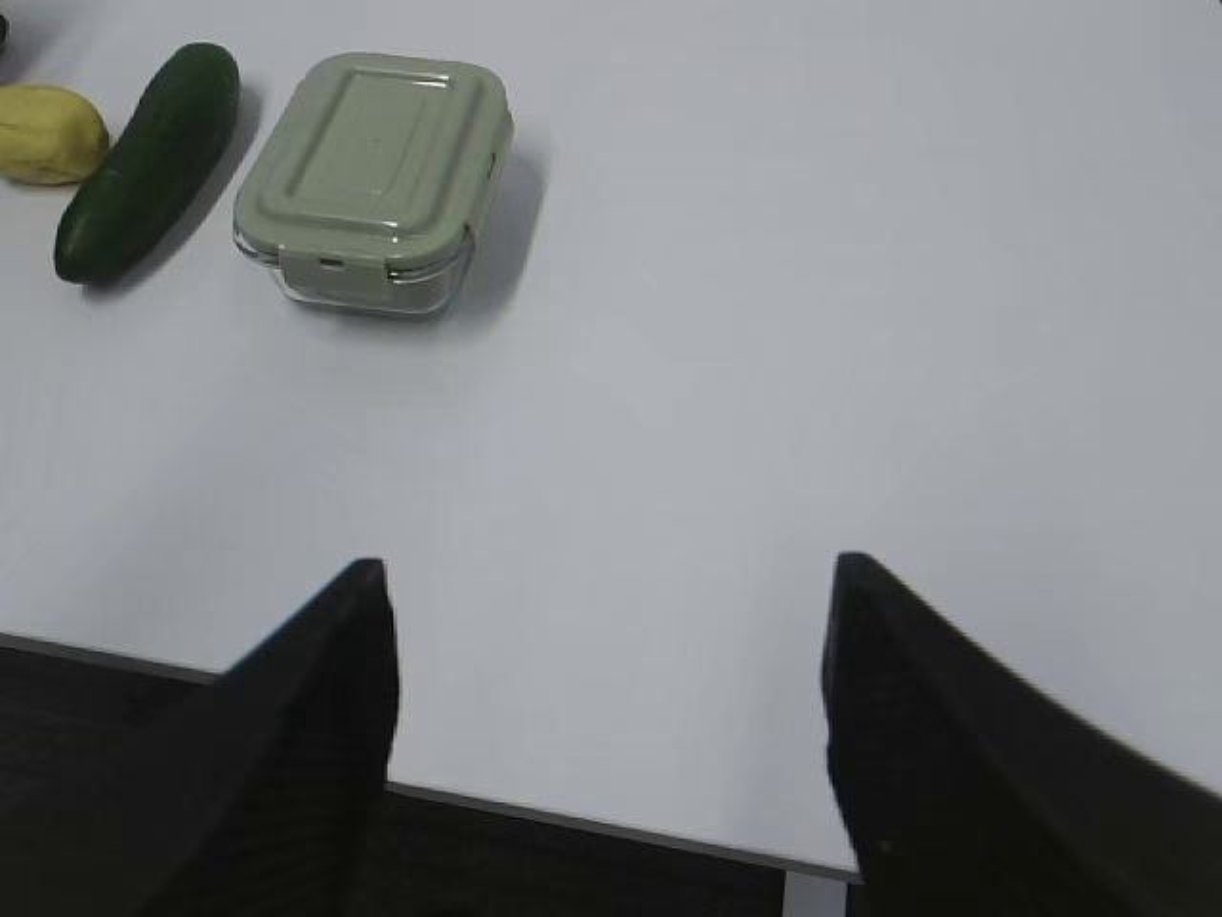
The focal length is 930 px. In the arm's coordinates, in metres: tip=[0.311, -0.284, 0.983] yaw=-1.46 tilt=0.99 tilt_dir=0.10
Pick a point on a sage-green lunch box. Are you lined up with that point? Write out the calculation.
Sage-green lunch box: pixel (367, 191)
Spot straight below the gripper: (587, 863)
Offset right in the image ≈ -0.096 m
Offset up in the image ≈ 0.263 m
Image right, in the arm's axes = (cos(yaw), sin(yaw)) = (cos(-1.46), sin(-1.46)) = (0.111, -0.994)
Image up, in the arm's axes = (-sin(yaw), cos(yaw)) = (0.994, 0.111)
Move = offset right · image right + offset up · image up = -0.096 · (0.111, -0.994) + 0.263 · (0.994, 0.111) = (0.251, 0.125) m
Target = tip + move = (0.311, -0.284) + (0.251, 0.125) = (0.562, -0.159) m
Distance to move = √(0.251² + 0.125²) = 0.280 m
Lined up (within 0.02 m)? 0.280 ≥ 0.02, so no
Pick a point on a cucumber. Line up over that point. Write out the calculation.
Cucumber: pixel (172, 144)
Spot straight below the gripper: (587, 863)
Offset right in the image ≈ -0.203 m
Offset up in the image ≈ 0.323 m
Image right, in the arm's axes = (cos(yaw), sin(yaw)) = (cos(-1.46), sin(-1.46)) = (0.111, -0.994)
Image up, in the arm's axes = (-sin(yaw), cos(yaw)) = (0.994, 0.111)
Move = offset right · image right + offset up · image up = -0.203 · (0.111, -0.994) + 0.323 · (0.994, 0.111) = (0.299, 0.238) m
Target = tip + move = (0.311, -0.284) + (0.299, 0.238) = (0.610, -0.046) m
Distance to move = √(0.299² + 0.238²) = 0.382 m
Lined up before the move (within 0.02 m)? 0.382 ≥ 0.02, so no
